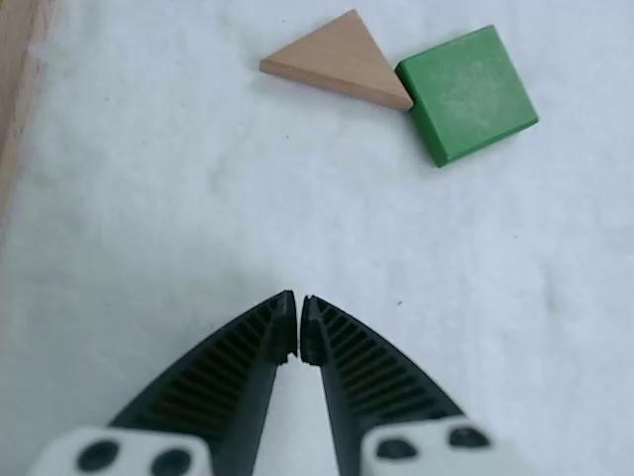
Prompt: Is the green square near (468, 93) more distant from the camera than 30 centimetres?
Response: No

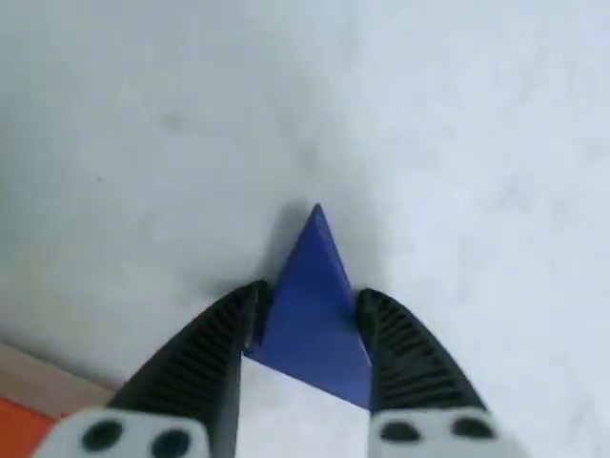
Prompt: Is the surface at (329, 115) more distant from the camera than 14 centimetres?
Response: No

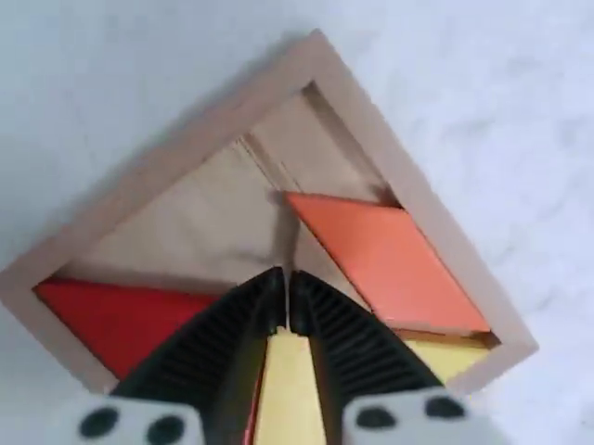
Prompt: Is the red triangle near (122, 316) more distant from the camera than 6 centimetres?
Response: Yes

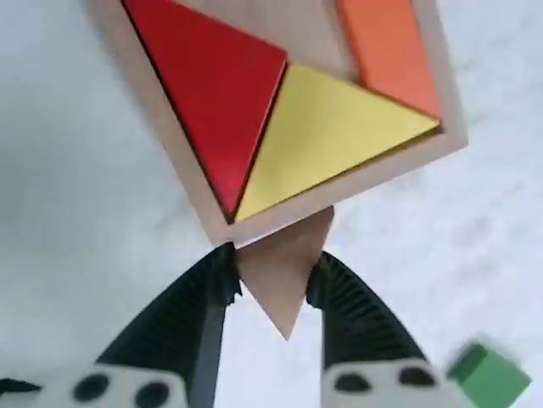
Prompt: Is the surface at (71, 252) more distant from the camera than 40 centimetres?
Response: No

